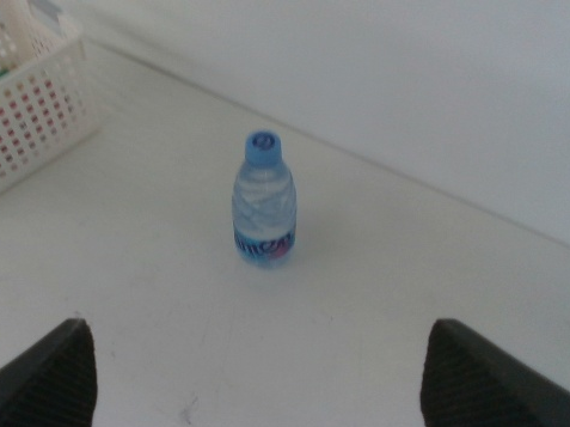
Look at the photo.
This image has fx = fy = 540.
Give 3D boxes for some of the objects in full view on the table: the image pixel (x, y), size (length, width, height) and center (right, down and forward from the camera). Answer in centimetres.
- blue plastic water bottle: [264, 194], [6.3, 3.1, 17.6], [-2.0, 0.1, 52.3] cm

